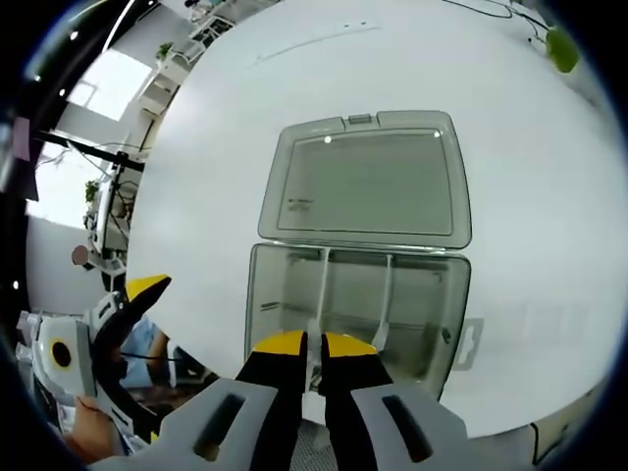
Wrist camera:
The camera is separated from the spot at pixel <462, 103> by 141 mm.
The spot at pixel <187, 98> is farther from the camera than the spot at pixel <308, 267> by 245 mm.
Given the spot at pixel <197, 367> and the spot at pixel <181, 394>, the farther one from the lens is the spot at pixel <197, 367>.
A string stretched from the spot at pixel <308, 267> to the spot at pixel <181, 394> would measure 1079 mm.
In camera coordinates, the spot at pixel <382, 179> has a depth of 150 mm.
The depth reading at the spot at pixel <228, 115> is 297 mm.
